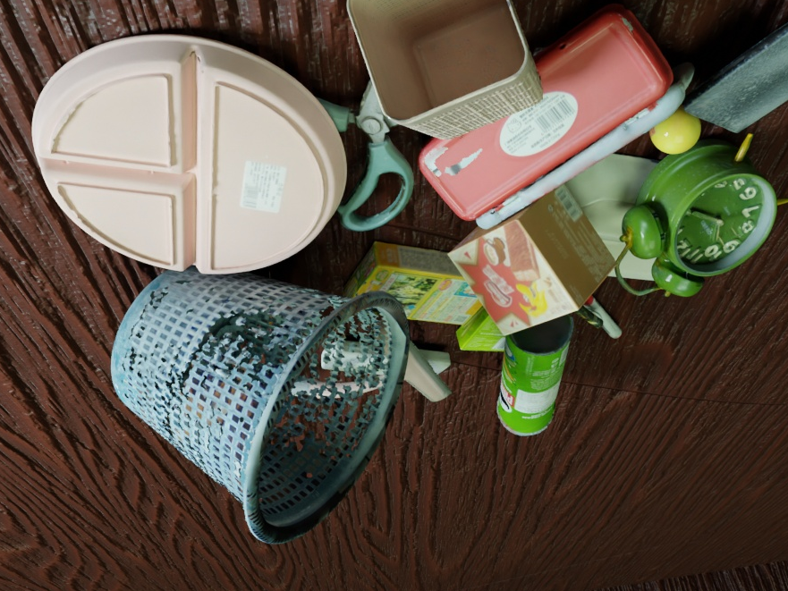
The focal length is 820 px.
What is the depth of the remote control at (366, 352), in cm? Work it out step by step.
Opposite edges: (320, 355), (450, 360)
True size across the view ~ 15.2 cm
Size in the image = sqrt((450 - 320)**2 + (360 - 355)**2) = 130 px
Distance from the camera = focal length * true size / size in the image = 820 * 15.2 / 130 = 95.9 cm
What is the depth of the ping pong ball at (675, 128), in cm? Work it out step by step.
Opposite edges: (656, 148), (698, 118)
True size across the view ~ 4.2 cm
Size in the image = sqrt((698 - 656)**2 + (148 - 118)**2) = 52 px
Distance from the camera = focal length * true size / size in the image = 820 * 4.2 / 52 = 66.2 cm
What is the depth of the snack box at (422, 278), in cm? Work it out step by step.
Opposite edges: (346, 285), (481, 306)
True size across the view ~ 13.8 cm
Size in the image = sqrt((481 - 346)**2 + (306 - 285)**2) = 137 px
Distance from the camera = focal length * true size / size in the image = 820 * 13.8 / 137 = 82.6 cm
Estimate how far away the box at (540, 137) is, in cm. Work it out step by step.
Opposite edges: (437, 194), (654, 40)
True size across the view ~ 20.8 cm
Size in the image = sqrt((654 - 437)**2 + (194 - 40)**2) = 266 px
Distance from the camera = focal length * true size / size in the image = 820 * 20.8 / 266 = 64.1 cm
